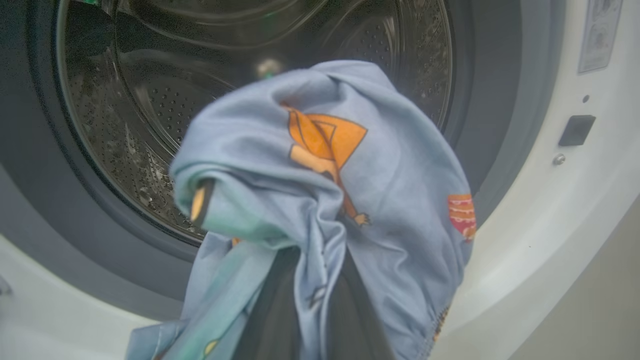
distance from pixel [487, 324] to the grey seal seen at [500, 124] is roughly 18 cm
Pixel [496, 110] lies at a distance from pixel [304, 54] of about 32 cm.
Relative to the camera, the grey seal seen at [500, 124] sits at a depth of 15 cm.
The estimated depth of pixel [496, 110] from the camera is 15 cm.
Checking pixel [487, 324] against pixel [304, 54], the farther from the camera turns out to be pixel [304, 54].
From the viewpoint of this photo, pixel [297, 51] is 39 cm away.
